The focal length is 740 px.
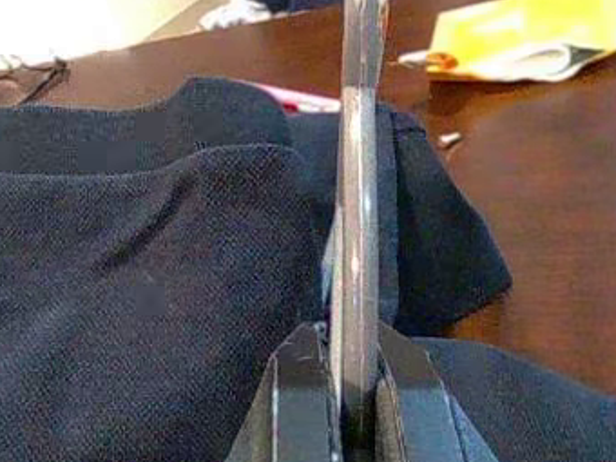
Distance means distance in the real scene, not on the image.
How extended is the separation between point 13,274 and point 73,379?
3.5cm

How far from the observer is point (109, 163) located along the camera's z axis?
180mm

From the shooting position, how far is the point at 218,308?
14.3cm

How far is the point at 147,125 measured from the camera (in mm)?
178

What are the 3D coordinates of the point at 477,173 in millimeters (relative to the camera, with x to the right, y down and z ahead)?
(80, -27, 352)

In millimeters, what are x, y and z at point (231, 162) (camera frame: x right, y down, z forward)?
(-16, -14, 154)

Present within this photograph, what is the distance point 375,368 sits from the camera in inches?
3.54

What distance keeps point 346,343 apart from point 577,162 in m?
0.275

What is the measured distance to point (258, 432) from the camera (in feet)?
0.268

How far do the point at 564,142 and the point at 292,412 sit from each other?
0.303 m

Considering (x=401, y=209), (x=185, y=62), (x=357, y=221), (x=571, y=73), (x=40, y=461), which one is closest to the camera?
(x=357, y=221)

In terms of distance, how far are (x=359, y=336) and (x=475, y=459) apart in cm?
2.1

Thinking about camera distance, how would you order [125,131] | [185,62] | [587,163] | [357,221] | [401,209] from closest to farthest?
[357,221], [125,131], [401,209], [587,163], [185,62]

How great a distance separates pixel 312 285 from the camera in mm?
150

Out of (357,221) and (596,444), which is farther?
(596,444)

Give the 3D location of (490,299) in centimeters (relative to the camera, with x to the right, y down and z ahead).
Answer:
(6.8, 2.6, 27.8)

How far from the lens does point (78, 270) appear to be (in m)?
0.164

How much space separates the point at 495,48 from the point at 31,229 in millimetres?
322

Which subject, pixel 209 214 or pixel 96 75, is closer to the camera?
pixel 209 214

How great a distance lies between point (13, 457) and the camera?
5.66 inches

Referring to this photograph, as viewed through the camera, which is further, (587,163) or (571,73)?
(571,73)

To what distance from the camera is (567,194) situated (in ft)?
1.047

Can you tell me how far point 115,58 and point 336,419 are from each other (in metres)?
0.671
